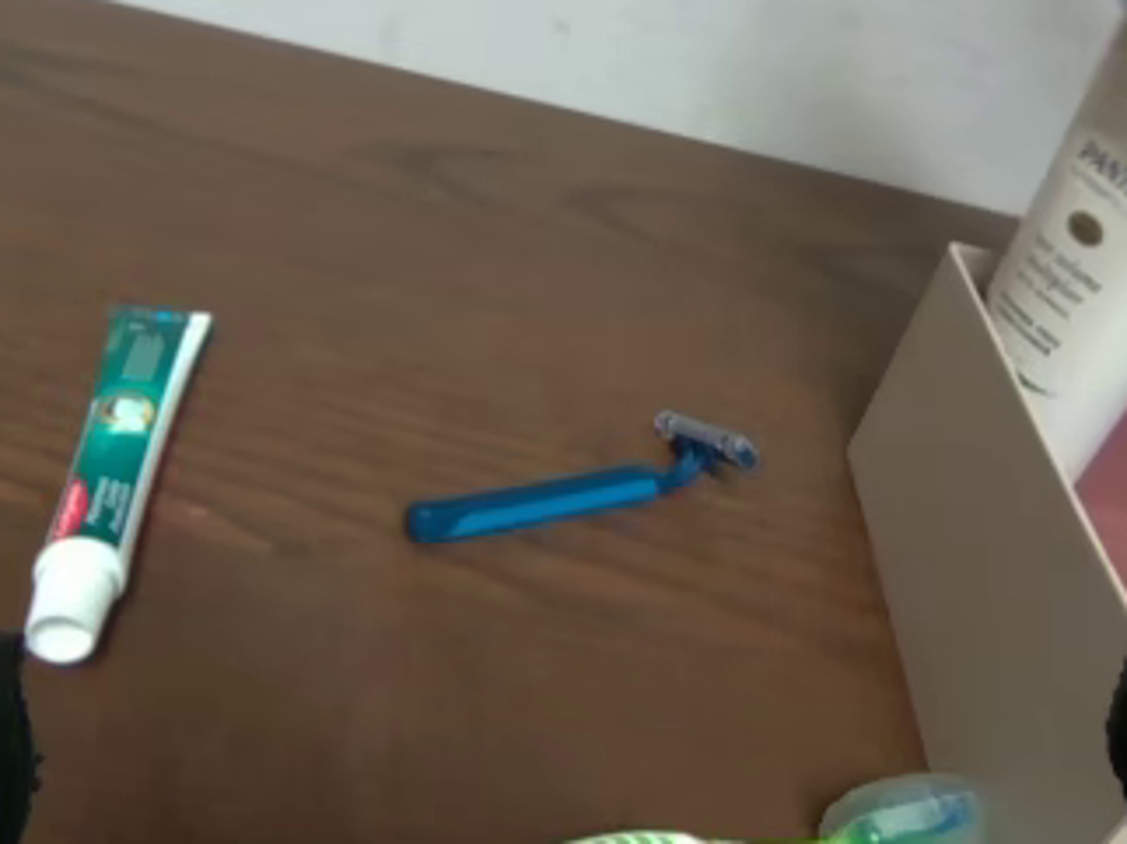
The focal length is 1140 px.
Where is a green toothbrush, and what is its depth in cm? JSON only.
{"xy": [897, 838], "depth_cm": 26.9}
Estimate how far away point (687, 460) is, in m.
0.386
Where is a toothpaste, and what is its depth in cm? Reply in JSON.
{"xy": [159, 334], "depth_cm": 35.7}
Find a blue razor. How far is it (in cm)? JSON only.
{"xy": [453, 520], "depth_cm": 33.3}
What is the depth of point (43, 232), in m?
0.413
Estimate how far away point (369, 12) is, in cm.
59.7
